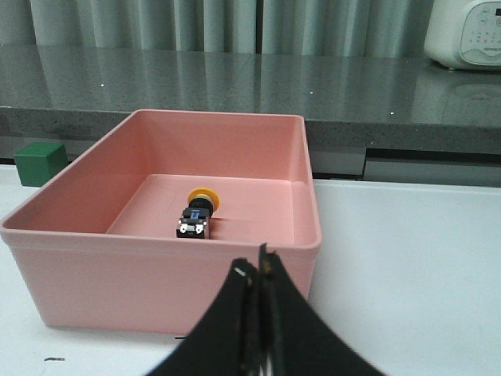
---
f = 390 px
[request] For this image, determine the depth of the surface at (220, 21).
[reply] I'd say 1119 mm.
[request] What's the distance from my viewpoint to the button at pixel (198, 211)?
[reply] Depth: 427 mm.
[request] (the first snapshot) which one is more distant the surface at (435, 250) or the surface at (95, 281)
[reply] Probably the surface at (435, 250).
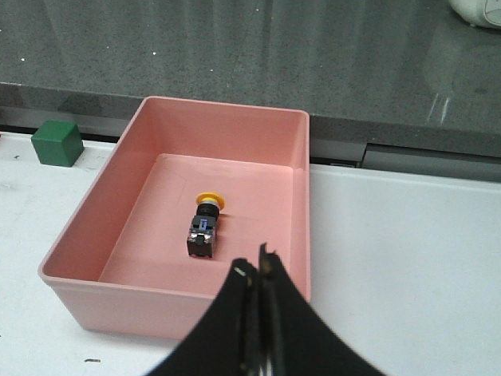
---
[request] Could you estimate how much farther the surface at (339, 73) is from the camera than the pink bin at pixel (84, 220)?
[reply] The surface at (339, 73) is farther by 260 mm.
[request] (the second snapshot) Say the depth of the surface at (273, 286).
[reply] The camera is 93 mm from the surface at (273, 286).
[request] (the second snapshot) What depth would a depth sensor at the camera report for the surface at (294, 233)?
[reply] About 496 mm from the camera.
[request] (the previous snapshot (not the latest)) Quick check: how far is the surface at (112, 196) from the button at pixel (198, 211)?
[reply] That's roughly 120 mm.
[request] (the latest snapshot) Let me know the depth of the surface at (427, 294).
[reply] 468 mm from the camera.
